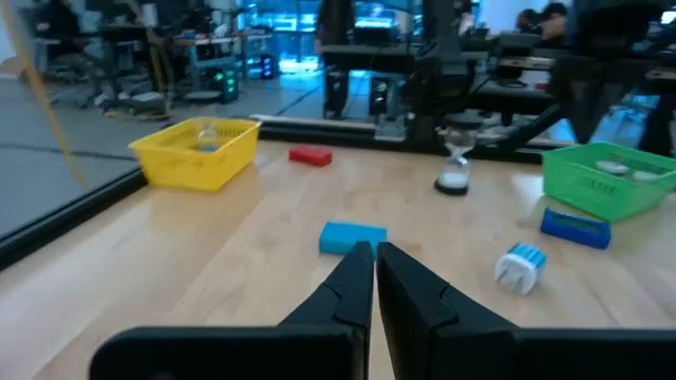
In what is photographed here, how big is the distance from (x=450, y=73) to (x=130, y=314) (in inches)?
20.42

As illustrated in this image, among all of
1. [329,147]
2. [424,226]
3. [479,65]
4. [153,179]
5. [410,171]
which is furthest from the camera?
[479,65]

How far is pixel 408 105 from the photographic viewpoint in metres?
0.60

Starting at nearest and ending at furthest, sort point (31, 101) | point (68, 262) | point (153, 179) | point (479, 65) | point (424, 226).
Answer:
point (68, 262) → point (424, 226) → point (153, 179) → point (479, 65) → point (31, 101)

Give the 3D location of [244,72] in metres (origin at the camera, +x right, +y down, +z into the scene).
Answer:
(-1.315, -1.657, 4.658)

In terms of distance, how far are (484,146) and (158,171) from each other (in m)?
0.50

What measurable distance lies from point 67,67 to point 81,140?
1348 millimetres

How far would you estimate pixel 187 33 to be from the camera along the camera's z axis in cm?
399.7

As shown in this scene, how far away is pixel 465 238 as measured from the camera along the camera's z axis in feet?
1.17

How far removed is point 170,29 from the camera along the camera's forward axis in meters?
3.83

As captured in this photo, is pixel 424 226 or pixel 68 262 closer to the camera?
pixel 68 262

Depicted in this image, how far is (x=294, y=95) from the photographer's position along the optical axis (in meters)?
4.42

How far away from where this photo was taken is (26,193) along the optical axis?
79.09 inches

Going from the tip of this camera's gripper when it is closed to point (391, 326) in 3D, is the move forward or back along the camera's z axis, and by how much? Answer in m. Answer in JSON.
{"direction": "back", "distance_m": 0.022}

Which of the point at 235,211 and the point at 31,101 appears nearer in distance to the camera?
the point at 235,211

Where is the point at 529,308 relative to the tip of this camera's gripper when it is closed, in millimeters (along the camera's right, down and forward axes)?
(138, 72, 157)

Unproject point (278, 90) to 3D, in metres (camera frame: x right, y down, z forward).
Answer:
(-0.864, -1.428, 4.723)

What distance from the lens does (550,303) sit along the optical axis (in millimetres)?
273

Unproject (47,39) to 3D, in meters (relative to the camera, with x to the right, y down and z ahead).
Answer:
(-3.072, -1.611, 3.543)

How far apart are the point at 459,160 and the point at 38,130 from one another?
4.14 meters

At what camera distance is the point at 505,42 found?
1.106ft

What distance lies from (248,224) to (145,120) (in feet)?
12.67

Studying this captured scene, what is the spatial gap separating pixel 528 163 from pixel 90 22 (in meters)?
4.43

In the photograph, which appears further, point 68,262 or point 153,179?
point 153,179

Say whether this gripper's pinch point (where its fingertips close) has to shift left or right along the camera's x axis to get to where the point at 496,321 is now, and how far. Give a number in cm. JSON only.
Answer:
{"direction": "right", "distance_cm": 1.8}

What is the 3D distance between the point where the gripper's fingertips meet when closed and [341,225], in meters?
0.23

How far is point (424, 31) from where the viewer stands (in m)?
0.55
